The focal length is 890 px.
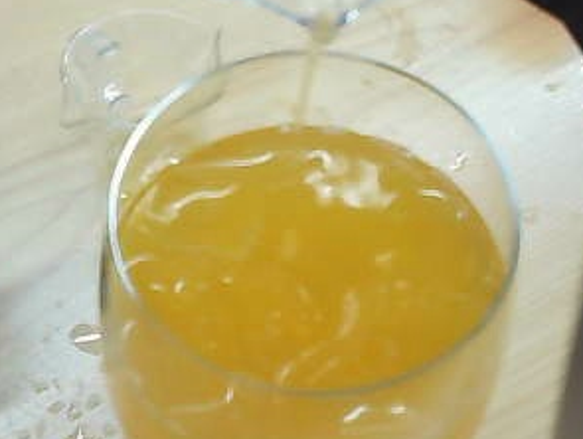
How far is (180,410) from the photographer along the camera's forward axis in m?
0.151

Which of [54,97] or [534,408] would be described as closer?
[534,408]

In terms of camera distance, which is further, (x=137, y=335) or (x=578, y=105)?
(x=578, y=105)

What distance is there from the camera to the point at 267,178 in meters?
0.170

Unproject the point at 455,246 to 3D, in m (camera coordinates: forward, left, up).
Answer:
(0.164, -0.030, -0.005)

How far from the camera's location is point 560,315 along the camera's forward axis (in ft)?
1.166

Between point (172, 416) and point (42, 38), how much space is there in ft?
1.025

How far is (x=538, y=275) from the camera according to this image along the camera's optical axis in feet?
1.197

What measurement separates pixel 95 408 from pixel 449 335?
0.205m

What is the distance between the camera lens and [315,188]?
0.556 ft

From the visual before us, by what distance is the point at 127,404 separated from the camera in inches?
6.38

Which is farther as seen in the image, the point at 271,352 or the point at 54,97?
the point at 54,97

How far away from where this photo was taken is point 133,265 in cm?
15.3

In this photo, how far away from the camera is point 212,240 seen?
16.1cm

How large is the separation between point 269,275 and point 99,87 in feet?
0.893

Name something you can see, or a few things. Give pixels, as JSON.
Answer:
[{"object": "pineapple juice", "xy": [315, 60]}]

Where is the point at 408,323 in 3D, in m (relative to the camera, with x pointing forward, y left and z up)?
(0.156, -0.020, -0.018)

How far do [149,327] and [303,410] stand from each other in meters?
0.029
